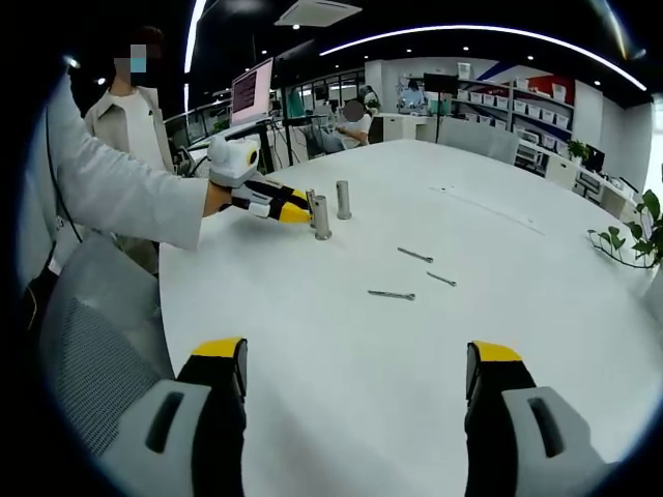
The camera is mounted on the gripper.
### How far from the camera would you say point (447, 416) is?
Options: 6.2 centimetres | 12.1 centimetres
12.1 centimetres

### whats closer to the camera point (189, 220) or point (409, 74)
Options: point (409, 74) | point (189, 220)
point (189, 220)

### Can you tell how much farther the camera is from point (406, 82) than from point (280, 202)?
Options: 662.0 centimetres | 1920.0 centimetres | 388.7 centimetres | 1127.4 centimetres
388.7 centimetres

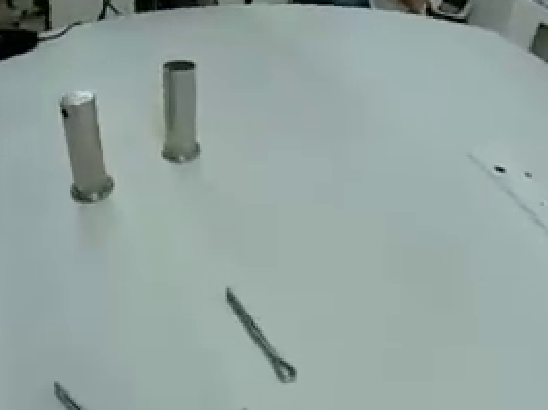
### How far from the camera would you say point (99, 73) is?
Options: 75.9 centimetres | 39.7 centimetres | 145.0 centimetres | 20.8 centimetres
39.7 centimetres

### whats closer to the camera point (184, 11) or point (404, 380)
Options: point (404, 380) | point (184, 11)
point (404, 380)

### Can you tell how much farther the camera is from point (19, 40) than from point (353, 349)?
Options: 26.8 centimetres | 14.8 centimetres
26.8 centimetres

